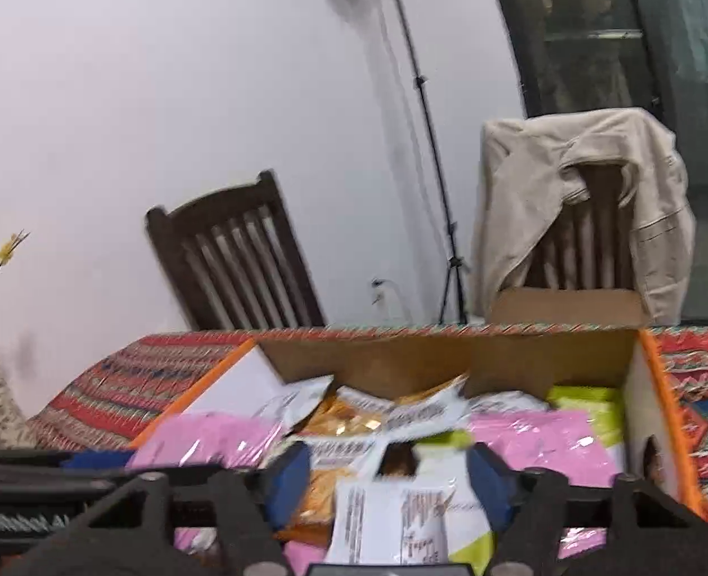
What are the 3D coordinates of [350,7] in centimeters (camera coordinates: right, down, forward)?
(-4.6, -121.0, 149.6)

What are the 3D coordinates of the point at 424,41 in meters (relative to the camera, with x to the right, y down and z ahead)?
(0.254, -0.996, 1.451)

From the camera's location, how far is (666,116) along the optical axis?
1182 millimetres

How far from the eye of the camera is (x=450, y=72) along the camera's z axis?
1462 millimetres

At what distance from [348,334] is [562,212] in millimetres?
792

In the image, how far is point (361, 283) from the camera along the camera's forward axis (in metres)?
1.481

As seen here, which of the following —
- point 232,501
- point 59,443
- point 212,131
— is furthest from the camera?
point 212,131

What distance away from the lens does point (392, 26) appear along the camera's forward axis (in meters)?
1.488

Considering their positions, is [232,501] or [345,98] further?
[345,98]

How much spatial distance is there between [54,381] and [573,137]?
116.7 cm

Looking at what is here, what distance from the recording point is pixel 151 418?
0.425 m

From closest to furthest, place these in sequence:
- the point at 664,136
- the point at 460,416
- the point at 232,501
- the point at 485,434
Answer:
the point at 232,501, the point at 485,434, the point at 460,416, the point at 664,136

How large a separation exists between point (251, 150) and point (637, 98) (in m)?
1.492

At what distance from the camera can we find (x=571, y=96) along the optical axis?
1.418 meters

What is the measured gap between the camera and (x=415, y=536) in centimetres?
16.5

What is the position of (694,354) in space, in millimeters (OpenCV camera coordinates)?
(294, 46, 272)

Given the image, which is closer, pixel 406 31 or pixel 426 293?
pixel 406 31

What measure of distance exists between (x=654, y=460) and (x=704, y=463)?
0.076 metres

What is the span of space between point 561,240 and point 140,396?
0.946 m

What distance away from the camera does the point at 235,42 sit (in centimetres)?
98.4

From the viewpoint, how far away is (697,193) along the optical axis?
1.321m

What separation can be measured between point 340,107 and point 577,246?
946 mm

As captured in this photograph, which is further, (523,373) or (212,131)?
(212,131)
